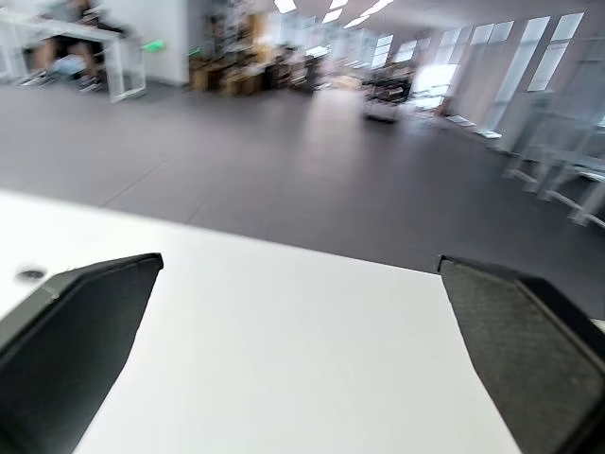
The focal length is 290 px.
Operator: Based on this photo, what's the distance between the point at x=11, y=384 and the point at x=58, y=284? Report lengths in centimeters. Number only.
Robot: 2.2
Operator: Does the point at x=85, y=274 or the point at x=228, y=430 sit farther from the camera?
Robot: point at x=228, y=430
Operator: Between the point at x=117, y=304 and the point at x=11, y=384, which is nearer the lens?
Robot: point at x=11, y=384
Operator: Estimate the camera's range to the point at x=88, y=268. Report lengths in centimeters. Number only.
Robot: 7.0
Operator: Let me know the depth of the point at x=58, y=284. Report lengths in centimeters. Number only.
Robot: 6.2
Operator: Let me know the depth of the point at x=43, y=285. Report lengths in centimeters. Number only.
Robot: 6.1
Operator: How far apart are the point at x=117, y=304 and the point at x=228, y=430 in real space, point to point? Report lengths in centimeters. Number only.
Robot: 21.5
